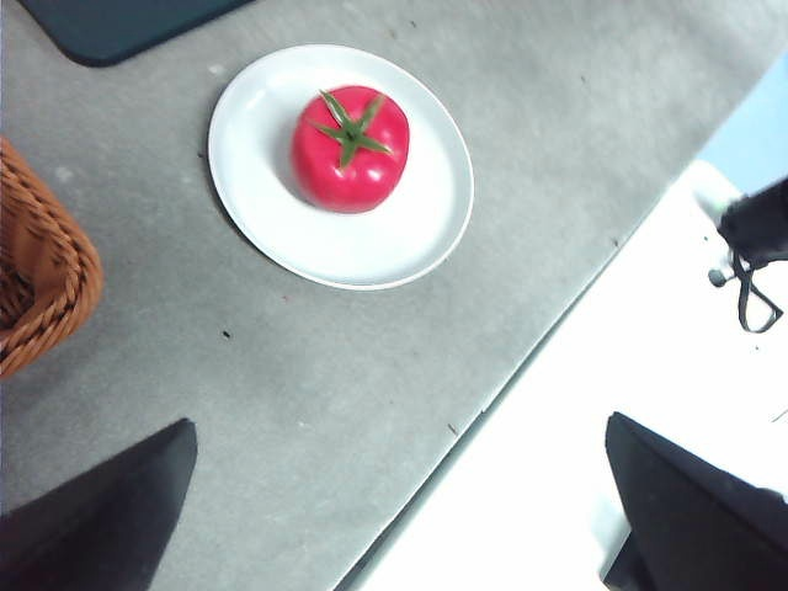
fingertip plane to the tomato at pixel (351, 138): 25 centimetres.
remaining TCP advance to the basket at pixel (51, 265): 16 centimetres.
TCP aim correction toward the tomato at pixel (351, 138): Left: 3 centimetres, up: 4 centimetres.
jaw tip to the plate at pixel (389, 245) distance: 28 centimetres.
the basket at pixel (51, 265) lateral displacement from the jaws: Left: 17 centimetres.
